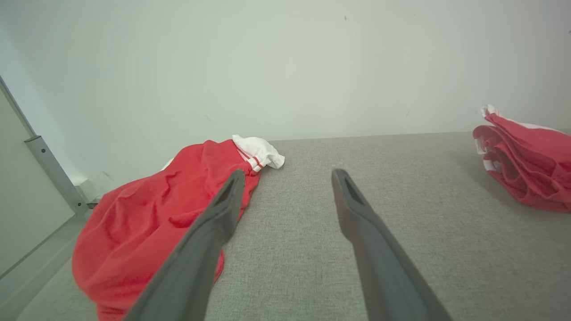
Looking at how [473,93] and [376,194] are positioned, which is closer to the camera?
[376,194]

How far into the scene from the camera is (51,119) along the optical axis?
701 mm

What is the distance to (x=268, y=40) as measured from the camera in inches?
21.64

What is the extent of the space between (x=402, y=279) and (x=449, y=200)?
0.865 ft

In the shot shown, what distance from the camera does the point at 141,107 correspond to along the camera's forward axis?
0.659 m

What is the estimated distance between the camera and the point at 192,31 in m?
0.553

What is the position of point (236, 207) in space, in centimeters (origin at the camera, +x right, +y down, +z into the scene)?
(-2.1, 1.5, 9.1)

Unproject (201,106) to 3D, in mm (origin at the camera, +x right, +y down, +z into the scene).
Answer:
(-249, -190, 644)

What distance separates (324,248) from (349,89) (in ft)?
1.603

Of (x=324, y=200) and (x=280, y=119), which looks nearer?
(x=324, y=200)

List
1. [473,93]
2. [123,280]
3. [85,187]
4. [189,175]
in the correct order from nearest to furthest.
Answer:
[123,280] < [189,175] < [473,93] < [85,187]

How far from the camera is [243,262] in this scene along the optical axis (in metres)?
0.230

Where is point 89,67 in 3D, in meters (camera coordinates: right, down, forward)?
(-0.577, -0.306, 0.612)

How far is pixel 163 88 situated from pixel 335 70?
49.4 centimetres

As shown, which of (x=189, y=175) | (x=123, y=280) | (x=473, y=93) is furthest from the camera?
(x=473, y=93)

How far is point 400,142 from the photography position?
424 mm

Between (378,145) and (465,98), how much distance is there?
14.96 inches

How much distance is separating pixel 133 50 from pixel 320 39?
1.677 ft

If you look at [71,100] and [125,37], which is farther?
[71,100]

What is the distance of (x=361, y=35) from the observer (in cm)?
52.9

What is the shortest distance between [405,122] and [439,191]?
405mm

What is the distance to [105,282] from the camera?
191mm

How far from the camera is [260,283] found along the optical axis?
0.210 meters
